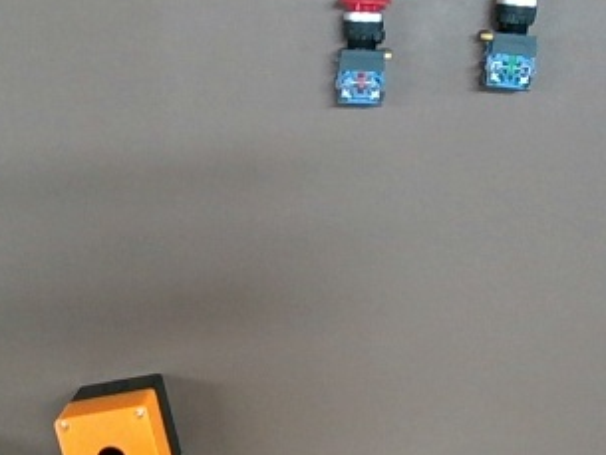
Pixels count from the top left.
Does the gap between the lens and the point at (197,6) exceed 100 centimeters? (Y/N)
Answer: N.
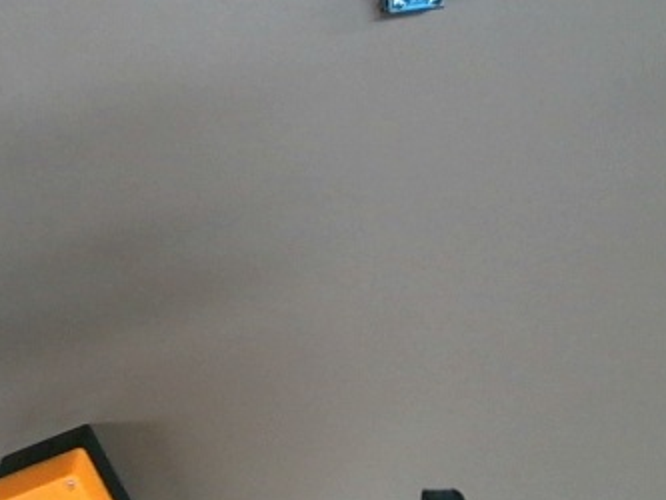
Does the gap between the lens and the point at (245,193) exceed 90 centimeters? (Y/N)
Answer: N.
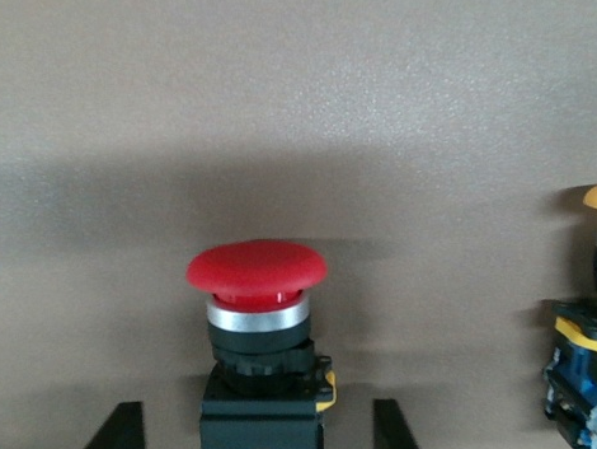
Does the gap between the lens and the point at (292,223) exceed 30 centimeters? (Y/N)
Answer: N.
